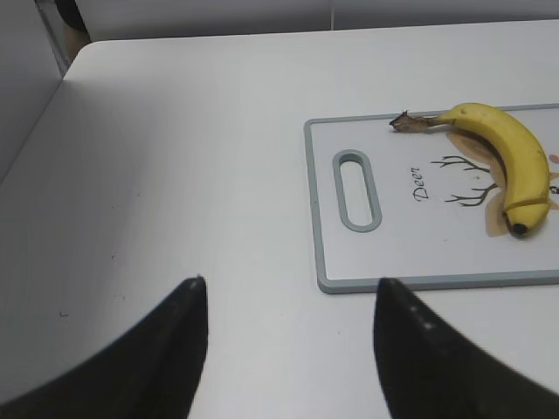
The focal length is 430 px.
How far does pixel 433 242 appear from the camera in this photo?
0.397 m

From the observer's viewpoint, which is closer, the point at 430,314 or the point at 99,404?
the point at 99,404

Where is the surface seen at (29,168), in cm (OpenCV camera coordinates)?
(-29.1, -3.2, 49.7)

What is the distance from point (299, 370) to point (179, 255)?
6.08 inches

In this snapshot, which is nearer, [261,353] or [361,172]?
[261,353]

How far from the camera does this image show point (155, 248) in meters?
0.413

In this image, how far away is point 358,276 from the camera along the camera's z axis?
0.377 metres

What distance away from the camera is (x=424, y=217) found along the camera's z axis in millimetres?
415

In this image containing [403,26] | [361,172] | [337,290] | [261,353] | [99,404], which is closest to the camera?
[99,404]

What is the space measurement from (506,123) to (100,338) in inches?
17.33

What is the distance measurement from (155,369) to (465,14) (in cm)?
73.7

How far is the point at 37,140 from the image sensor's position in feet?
1.726

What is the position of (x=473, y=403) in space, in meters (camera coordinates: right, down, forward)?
(0.029, 0.031, 0.065)

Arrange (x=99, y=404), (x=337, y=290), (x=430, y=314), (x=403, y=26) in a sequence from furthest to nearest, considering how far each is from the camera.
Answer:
(x=403, y=26), (x=337, y=290), (x=430, y=314), (x=99, y=404)

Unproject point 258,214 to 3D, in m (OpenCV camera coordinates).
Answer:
(-0.024, 0.018, 0.433)

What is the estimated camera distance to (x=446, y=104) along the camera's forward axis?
1.737ft

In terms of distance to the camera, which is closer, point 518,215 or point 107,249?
point 518,215

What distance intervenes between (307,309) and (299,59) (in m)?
0.381

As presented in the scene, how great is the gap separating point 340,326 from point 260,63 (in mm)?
400

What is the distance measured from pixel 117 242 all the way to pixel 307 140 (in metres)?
0.230

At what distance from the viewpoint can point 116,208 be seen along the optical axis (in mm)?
450

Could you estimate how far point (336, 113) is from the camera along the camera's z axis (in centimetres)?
53.0

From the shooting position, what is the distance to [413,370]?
9.1 cm
